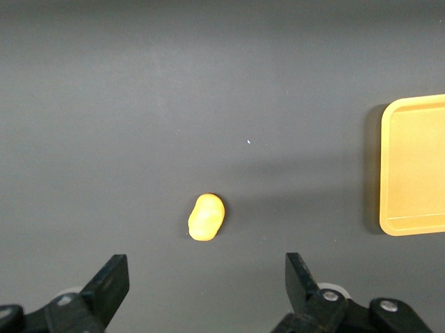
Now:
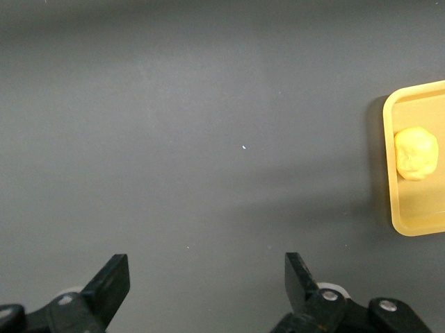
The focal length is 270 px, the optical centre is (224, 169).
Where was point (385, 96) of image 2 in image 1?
[385, 105]
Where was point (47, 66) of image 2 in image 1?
[60, 45]
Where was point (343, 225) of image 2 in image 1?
[335, 222]
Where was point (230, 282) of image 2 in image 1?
[225, 269]
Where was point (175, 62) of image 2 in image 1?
[189, 53]
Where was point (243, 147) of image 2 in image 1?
[248, 141]
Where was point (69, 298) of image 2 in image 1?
on the gripper
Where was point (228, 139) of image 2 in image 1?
[234, 133]
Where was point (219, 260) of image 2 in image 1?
[216, 247]
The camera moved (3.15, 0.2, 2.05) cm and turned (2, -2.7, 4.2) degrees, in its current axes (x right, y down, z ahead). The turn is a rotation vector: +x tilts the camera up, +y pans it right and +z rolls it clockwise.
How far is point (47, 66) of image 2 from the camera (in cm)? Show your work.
In image 1: (60, 45)
Lens distortion: small
With the camera's turn undone = (60, 45) rotated by (-2, 2.7, -4.2) degrees = (71, 71)
Shift in x = 71 - 47 = 24 px
Pixels from centre = 71 - 224 = -153 px
Depth = (focal length * move right - pixels from centre * move ahead) / shift = (270 * 3.15 - (-153) * 2.05) / 24 = (850.5 - (-313.65)) / 24 = 1164.15 / 24 = 48.5 cm
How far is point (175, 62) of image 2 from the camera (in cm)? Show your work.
In image 1: (189, 53)
Lens distortion: small
With the camera's turn undone = (189, 53) rotated by (-2, 2.7, -4.2) degrees = (194, 67)
Shift in x = 194 - 175 = 19 px
Pixels from centre = 194 - 224 = -30 px
Depth = (focal length * move right - pixels from centre * move ahead) / shift = (270 * 3.15 - (-30) * 2.05) / 19 = (850.5 - (-61.5)) / 19 = 912 / 19 = 48.0 cm
